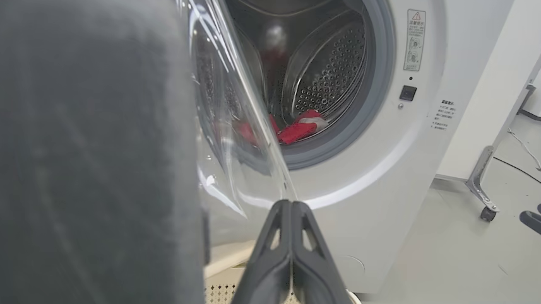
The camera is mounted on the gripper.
distance camera the red triangle @ (416,17)
Round it.
approx. 0.39 m
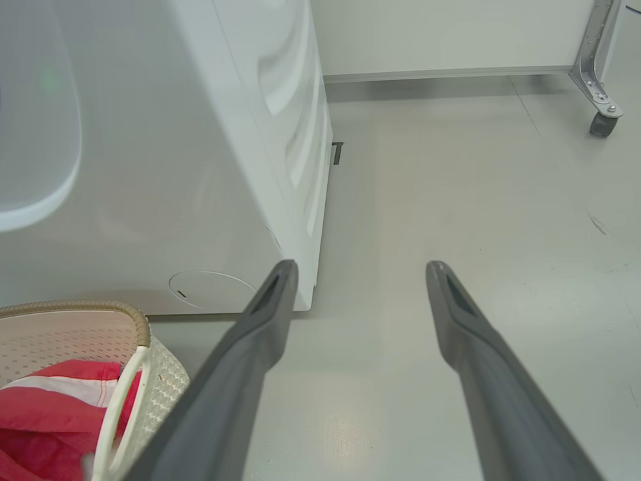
distance camera pixel (250,129)
Round it.
approx. 0.26 m
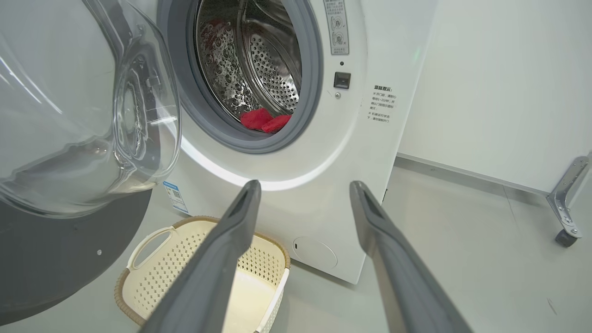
distance camera pixel (419,158)
Round it.
approx. 0.88 m
